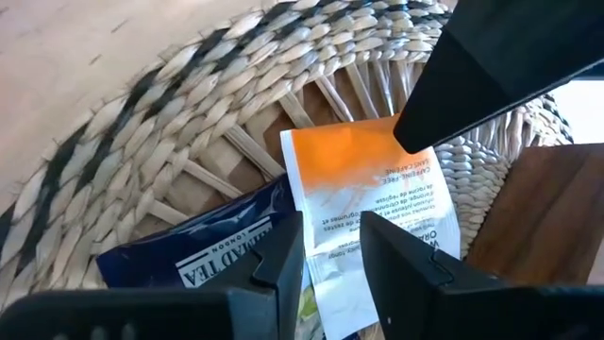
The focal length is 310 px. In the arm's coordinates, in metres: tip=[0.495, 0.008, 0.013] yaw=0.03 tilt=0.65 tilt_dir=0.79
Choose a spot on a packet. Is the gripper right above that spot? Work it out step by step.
Packet: at (355, 175)
Where the gripper would land: (334, 222)
Offset right in the image: about 0.008 m
Offset up in the image: about 0.018 m
Image right, in the arm's axes = (cos(yaw), sin(yaw)) = (cos(0.03), sin(0.03)) = (1.000, 0.030)
Image up, in the arm's axes = (-sin(yaw), cos(yaw)) = (-0.030, 1.000)
Move = offset right * image right + offset up * image up = 0.008 * (1.000, 0.030) + 0.018 * (-0.030, 1.000) = (0.007, 0.018) m
Target = tip + move = (0.495, 0.008) + (0.007, 0.018) = (0.502, 0.026) m
Length of the move = sqrt(0.007^2 + 0.018^2) = 0.019 m
Lined up (within 0.02 m)? 0.019 < 0.02, so yes
